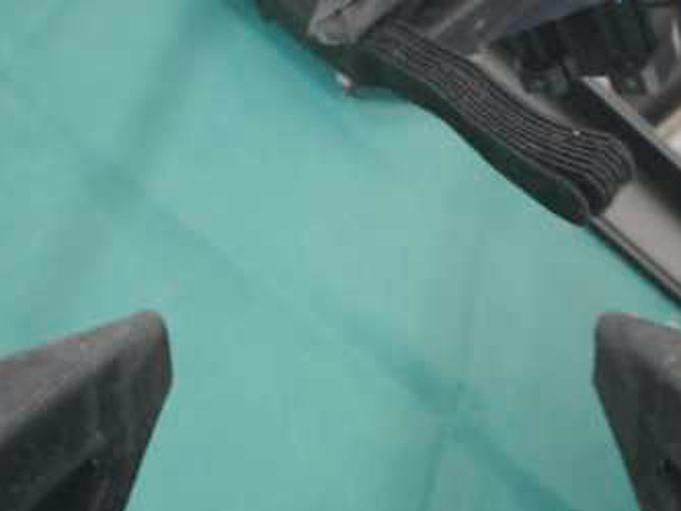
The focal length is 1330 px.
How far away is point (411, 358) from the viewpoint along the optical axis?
610mm

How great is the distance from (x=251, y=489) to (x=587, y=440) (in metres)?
0.241

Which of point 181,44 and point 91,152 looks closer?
point 91,152

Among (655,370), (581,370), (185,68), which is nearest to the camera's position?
(655,370)

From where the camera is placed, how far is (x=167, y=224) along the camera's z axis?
0.551 meters

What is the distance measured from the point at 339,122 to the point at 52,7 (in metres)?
0.168

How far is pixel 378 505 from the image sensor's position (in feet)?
1.742

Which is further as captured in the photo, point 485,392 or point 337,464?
point 485,392

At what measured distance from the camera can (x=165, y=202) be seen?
56.0 centimetres

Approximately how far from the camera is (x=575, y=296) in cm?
75.9

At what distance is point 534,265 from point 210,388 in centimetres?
29.2

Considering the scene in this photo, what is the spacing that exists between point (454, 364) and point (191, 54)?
0.194 meters

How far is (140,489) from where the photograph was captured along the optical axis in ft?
1.485

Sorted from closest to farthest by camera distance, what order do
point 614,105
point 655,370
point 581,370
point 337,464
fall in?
point 655,370, point 337,464, point 581,370, point 614,105

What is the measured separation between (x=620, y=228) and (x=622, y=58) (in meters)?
0.500

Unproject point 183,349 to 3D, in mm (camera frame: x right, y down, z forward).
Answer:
(-60, 36, 511)

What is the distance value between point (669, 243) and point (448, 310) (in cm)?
29.7

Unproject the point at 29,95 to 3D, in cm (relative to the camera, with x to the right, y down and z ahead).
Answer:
(-12.5, -6.4, 54.3)

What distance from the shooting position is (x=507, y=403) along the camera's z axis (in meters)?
0.641

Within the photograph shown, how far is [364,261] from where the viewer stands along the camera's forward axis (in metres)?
0.633

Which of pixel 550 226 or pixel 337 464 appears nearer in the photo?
pixel 337 464

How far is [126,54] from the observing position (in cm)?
60.6

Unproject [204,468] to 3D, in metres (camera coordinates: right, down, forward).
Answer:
(-0.049, 0.077, 0.479)
